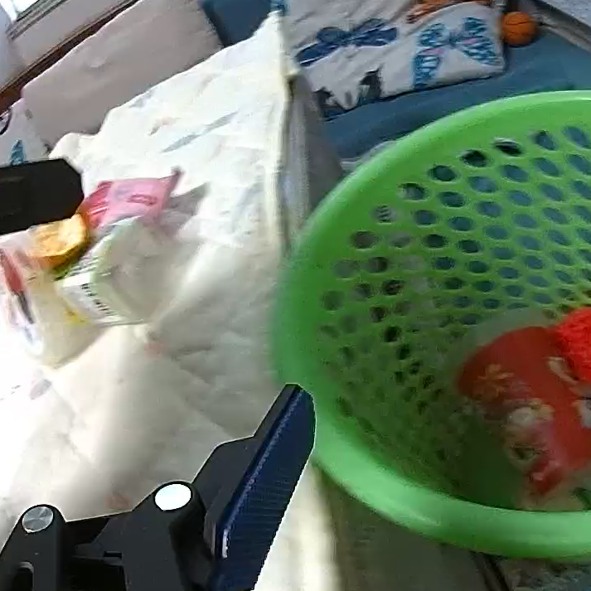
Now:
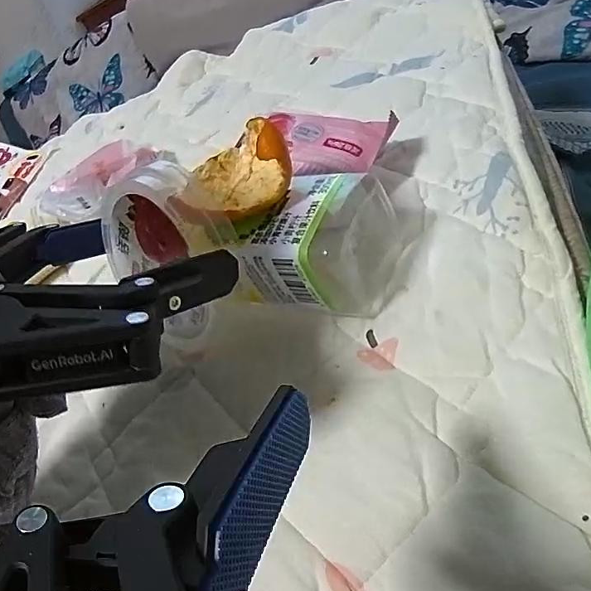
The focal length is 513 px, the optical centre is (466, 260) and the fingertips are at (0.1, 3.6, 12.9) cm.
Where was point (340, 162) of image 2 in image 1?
[138, 212]
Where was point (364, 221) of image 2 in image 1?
[142, 250]
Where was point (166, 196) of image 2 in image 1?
[13, 251]
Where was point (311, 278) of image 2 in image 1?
[105, 297]
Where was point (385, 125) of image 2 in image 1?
[172, 178]
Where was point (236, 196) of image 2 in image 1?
[62, 245]
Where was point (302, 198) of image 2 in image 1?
[100, 239]
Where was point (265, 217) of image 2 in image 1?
[77, 257]
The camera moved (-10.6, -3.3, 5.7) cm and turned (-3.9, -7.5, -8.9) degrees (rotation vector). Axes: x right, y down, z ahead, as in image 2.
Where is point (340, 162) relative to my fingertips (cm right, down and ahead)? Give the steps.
Same point in image 1: (138, 212)
Lens distortion: too large to triangulate
Depth ≈ 25.9 cm
Right of the camera ≈ -6.6 cm
Down from the camera ≈ -5.1 cm
From the fingertips = (right, down, depth) − fingertips = (-6.6, -5.1, 25.9) − (0.1, 3.6, 12.9) = (-6.7, -8.7, 13.0) cm
Between the fingers? no
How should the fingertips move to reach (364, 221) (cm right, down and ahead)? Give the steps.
Same point in image 1: (142, 250)
Lens distortion: too large to triangulate
Depth ≈ 21.5 cm
Right of the camera = (x − centre x) × depth / focal length = (364 − 466) × 21.5 / 513 = -4.3 cm
Down from the camera = (y − centre y) × depth / focal length = (221 − 260) × 21.5 / 513 = -1.6 cm
From the fingertips = (right, down, depth) − fingertips = (-4.3, -1.6, 21.5) − (0.1, 3.6, 12.9) = (-4.4, -5.2, 8.6) cm
Between the fingers? no
